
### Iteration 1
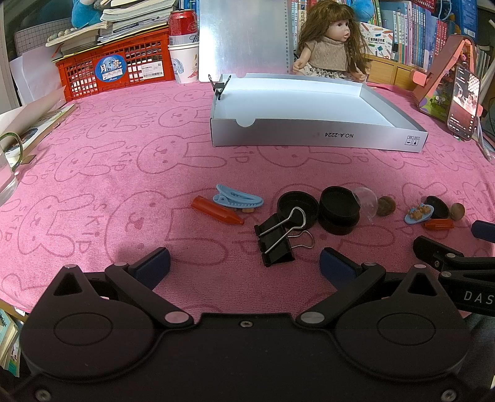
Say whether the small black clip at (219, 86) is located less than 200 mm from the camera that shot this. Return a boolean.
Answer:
False
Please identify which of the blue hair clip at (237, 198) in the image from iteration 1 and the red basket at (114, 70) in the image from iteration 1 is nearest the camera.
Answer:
blue hair clip
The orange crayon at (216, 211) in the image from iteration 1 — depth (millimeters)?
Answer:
174

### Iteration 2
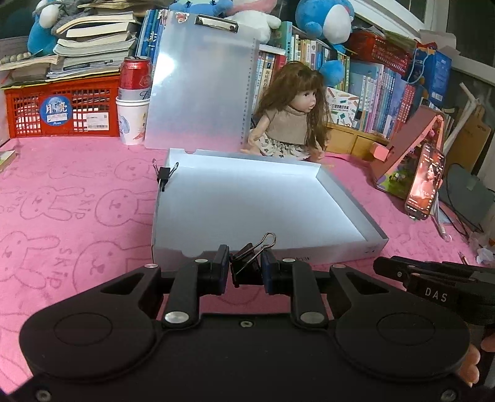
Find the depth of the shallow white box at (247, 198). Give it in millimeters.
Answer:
345
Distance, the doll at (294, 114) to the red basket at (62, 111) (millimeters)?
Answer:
549
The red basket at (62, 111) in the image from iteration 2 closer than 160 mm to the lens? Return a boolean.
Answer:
False
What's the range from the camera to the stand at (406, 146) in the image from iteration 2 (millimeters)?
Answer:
440
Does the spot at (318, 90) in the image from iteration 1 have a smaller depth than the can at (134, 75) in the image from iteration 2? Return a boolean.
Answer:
False
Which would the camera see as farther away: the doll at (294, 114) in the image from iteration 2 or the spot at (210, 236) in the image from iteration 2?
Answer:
doll at (294, 114) in the image from iteration 2
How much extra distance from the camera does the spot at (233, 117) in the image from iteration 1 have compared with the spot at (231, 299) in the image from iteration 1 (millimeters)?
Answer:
175
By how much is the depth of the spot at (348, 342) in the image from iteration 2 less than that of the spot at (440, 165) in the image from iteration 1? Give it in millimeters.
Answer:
203
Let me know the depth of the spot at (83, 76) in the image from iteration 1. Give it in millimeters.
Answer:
477
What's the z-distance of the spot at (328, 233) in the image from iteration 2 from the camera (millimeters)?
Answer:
315
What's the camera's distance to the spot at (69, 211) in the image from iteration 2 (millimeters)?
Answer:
239
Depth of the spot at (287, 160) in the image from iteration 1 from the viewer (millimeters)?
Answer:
238
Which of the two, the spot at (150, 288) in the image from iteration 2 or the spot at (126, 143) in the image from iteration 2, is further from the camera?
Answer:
spot at (126, 143) in the image from iteration 2
